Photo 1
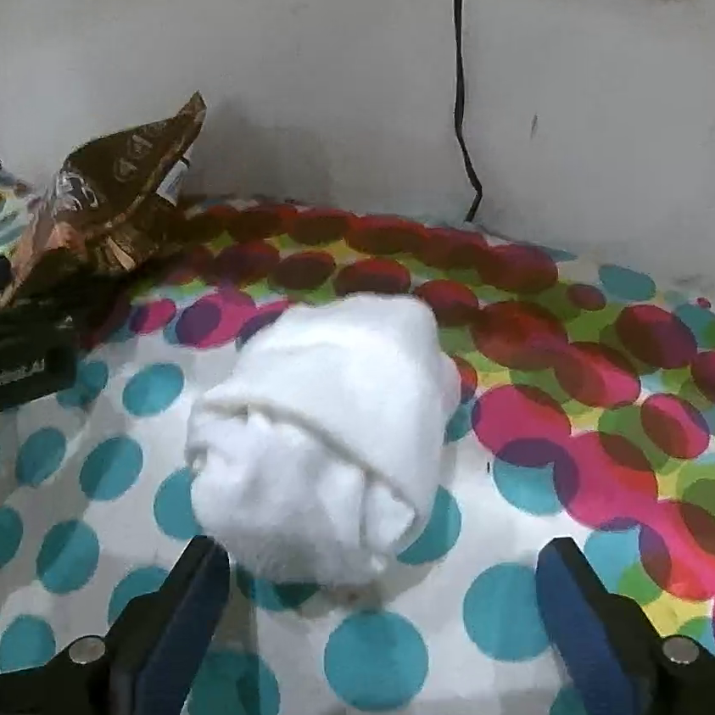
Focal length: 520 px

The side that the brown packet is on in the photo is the left.
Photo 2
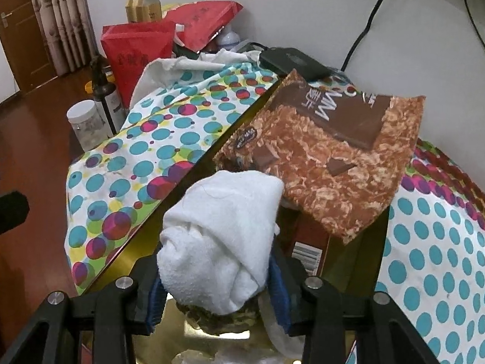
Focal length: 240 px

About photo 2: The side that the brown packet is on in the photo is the right.
